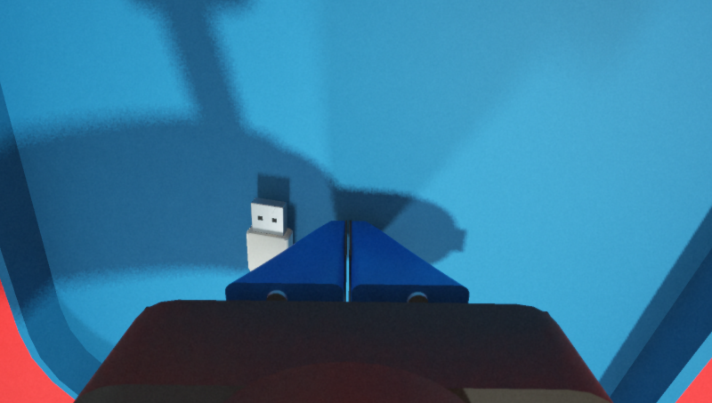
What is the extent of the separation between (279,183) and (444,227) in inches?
2.37

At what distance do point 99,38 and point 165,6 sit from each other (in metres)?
0.03

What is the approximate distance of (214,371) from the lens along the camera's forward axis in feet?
0.25

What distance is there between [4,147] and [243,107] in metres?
0.10

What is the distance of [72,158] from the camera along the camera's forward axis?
16.3 centimetres

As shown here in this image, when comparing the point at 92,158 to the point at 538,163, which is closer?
the point at 538,163

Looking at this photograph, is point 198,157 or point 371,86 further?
point 198,157

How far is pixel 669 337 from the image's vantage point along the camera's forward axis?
14.7 centimetres

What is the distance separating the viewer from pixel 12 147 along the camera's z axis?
163mm

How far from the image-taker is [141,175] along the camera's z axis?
0.16 meters

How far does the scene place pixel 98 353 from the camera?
0.717 ft

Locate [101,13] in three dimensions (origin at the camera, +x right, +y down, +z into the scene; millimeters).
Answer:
(-80, -59, 135)

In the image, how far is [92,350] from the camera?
0.716ft

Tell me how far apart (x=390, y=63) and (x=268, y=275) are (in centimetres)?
7.0

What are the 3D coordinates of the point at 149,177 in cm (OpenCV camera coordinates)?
(-7.8, -0.9, 16.1)

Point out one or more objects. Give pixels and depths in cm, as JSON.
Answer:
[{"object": "tray", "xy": [375, 126], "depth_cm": 13.7}, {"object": "plug", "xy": [267, 231], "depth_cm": 15.6}]

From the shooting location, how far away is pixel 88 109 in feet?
0.50

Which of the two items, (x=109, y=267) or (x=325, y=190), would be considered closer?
(x=325, y=190)
